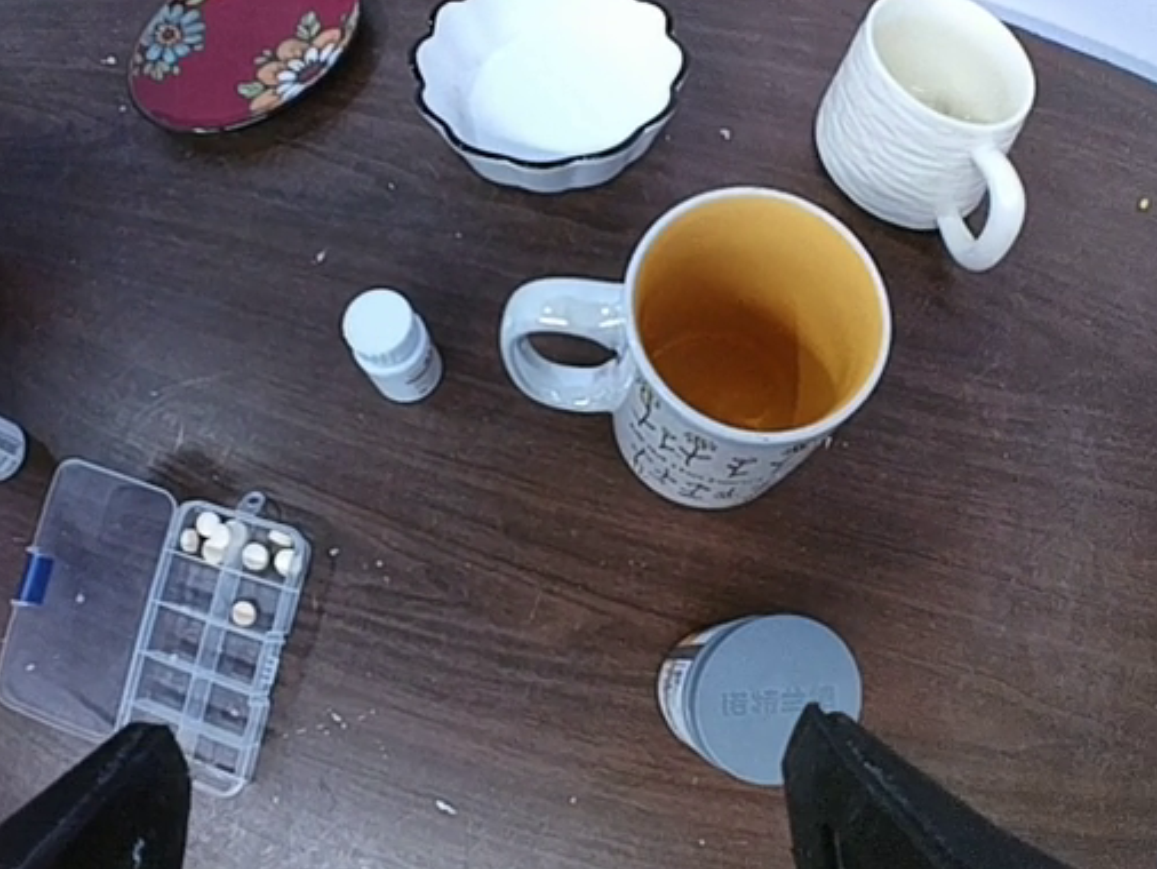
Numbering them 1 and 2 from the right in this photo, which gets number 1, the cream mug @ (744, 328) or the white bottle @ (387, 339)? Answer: The cream mug
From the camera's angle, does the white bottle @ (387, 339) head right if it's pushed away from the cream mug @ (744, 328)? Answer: No
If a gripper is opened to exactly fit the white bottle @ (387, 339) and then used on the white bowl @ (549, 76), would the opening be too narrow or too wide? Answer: Too narrow
